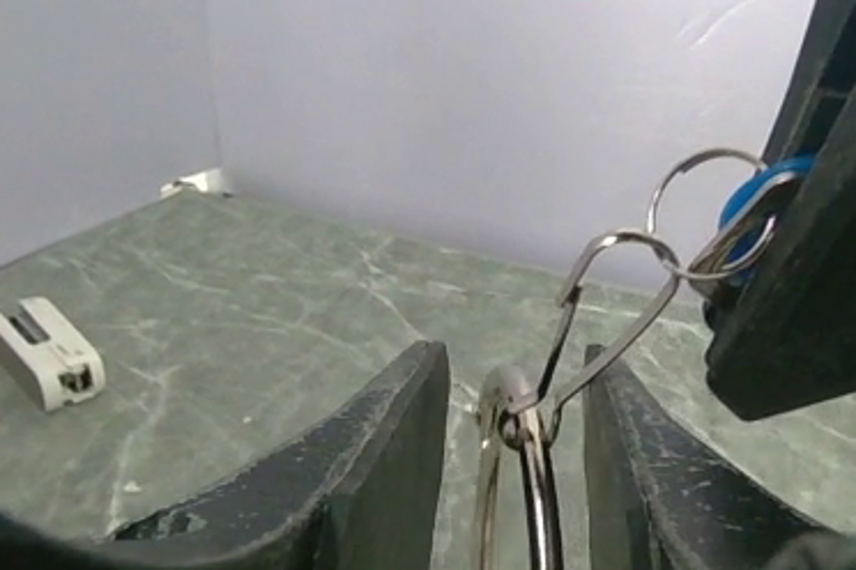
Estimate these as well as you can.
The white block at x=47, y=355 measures 1.7 inches across.
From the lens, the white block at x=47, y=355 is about 21.0 inches away.
